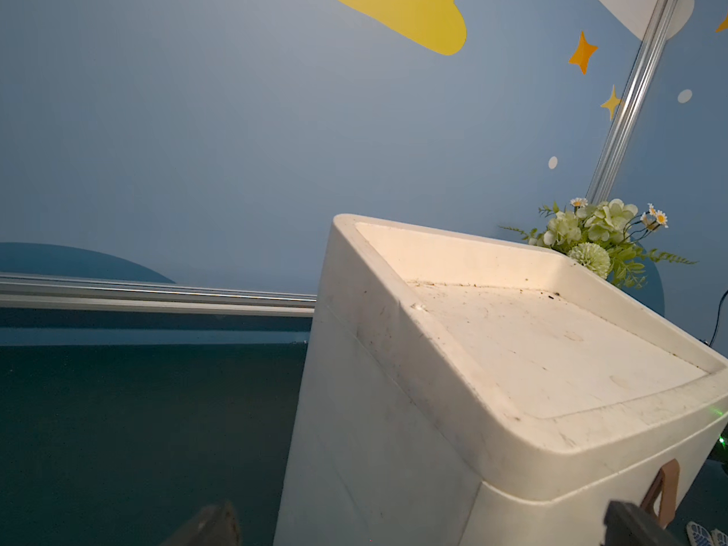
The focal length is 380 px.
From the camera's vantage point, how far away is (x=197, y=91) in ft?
1.659

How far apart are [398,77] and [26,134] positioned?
0.438 meters

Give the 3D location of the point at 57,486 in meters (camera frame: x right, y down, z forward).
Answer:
(-0.249, 0.166, 0.353)

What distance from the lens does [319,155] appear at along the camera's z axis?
0.583 m

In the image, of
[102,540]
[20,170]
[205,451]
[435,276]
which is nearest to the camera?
[435,276]

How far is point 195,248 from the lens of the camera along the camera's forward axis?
582 millimetres

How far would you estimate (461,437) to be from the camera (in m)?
0.135

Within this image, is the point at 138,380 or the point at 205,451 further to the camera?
the point at 138,380

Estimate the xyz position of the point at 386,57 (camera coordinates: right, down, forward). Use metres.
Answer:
(0.036, -0.285, 0.560)

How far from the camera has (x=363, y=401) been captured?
0.195 metres

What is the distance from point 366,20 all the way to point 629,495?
1.867 ft

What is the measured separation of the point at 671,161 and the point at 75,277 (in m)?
0.965

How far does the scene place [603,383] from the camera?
0.200 m

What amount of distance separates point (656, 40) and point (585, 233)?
45.9 cm

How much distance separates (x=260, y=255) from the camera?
0.618m

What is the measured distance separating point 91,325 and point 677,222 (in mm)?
938

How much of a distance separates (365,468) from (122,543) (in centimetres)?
24.2

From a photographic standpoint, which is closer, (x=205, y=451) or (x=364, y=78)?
(x=205, y=451)

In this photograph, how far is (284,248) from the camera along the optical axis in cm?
62.7

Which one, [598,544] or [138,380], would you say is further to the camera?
[138,380]

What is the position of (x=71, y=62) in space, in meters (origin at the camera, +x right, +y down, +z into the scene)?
(-0.296, -0.203, 0.459)

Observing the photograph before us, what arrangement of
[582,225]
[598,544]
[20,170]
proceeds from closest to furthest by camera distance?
[598,544]
[20,170]
[582,225]

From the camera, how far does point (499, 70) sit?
2.058 ft
